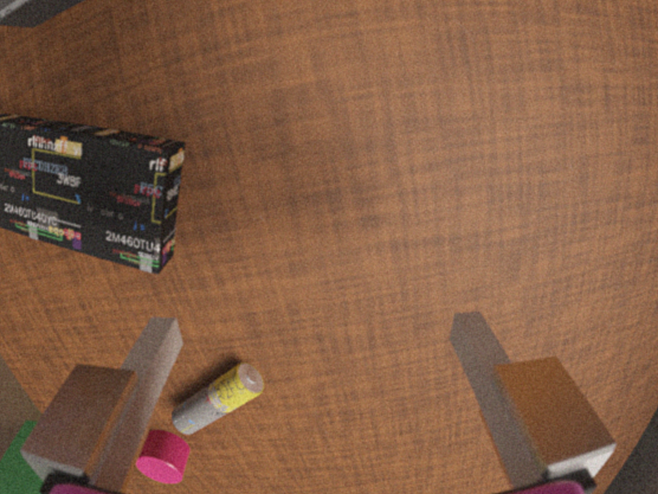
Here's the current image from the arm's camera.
**Question:** Is the gap between the camera and the cylinder at pixel (163, 456) smaller than 50 cm? Reply YES or NO.
**Answer:** YES

**Question:** Can you measure the cylinder at pixel (163, 456) to the battery at pixel (218, 398) (cm)?
**Answer:** 8.7 cm

**Question:** What's the range from the camera to the spot at pixel (357, 71) (cm)?
**Answer:** 14.6 cm

